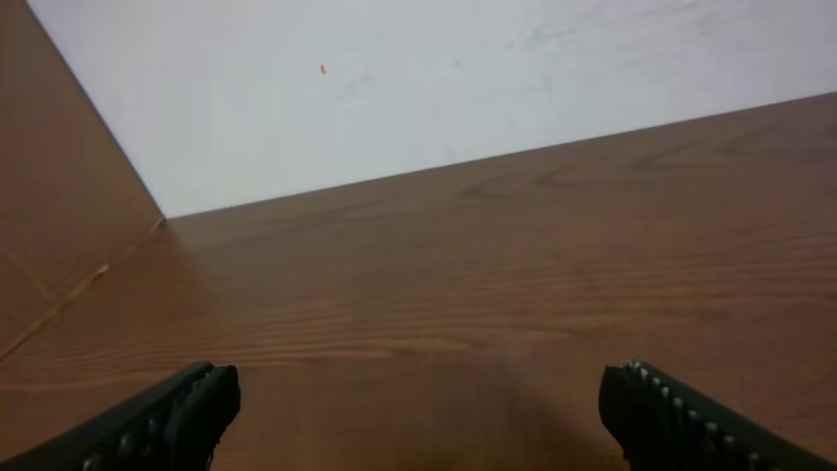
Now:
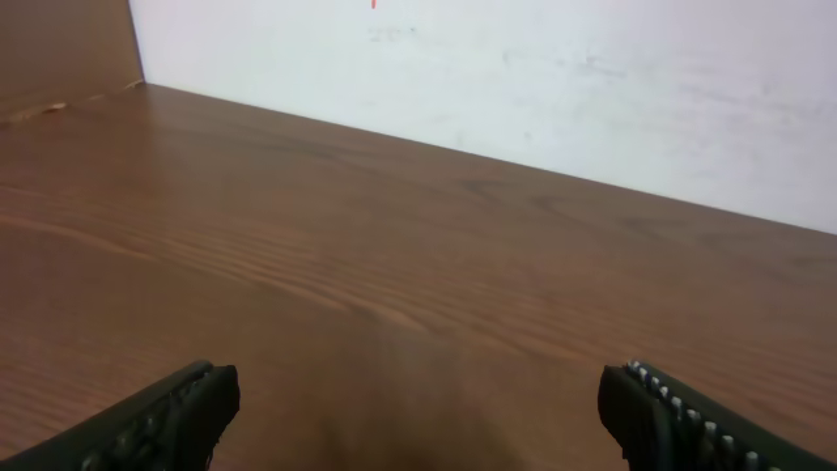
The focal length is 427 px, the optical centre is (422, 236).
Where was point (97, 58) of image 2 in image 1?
[119, 216]
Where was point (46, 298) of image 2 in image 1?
hidden
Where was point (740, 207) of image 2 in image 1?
[752, 101]
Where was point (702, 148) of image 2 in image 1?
[685, 62]
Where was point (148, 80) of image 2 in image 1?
[167, 216]
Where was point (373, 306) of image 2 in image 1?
[413, 343]
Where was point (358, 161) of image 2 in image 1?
[364, 212]
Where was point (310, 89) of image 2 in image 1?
[301, 166]
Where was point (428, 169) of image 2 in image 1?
[429, 193]
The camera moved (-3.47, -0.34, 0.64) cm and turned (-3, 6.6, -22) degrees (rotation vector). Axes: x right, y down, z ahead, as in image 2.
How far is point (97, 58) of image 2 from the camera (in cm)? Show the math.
In image 1: (119, 216)
Lens distortion: small
Corrected for the turn = (119, 216) rotated by (3, -6.6, 22) degrees = (74, 57)
Parallax in x = 74 - 97 = -23 px
Pixels from centre = 74 - 422 = -348 px
Depth = (focal length * move right - pixels from centre * move ahead) / parallax = (427 * (-3.47) - (-348) * 0.64) / (-23) = (-1481.69 - (-222.72)) / (-23) = -1258.97 / (-23) = 54.7 cm
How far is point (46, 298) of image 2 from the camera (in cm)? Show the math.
In image 1: hidden, so can't triangulate
Depth ≈ 29.0 cm
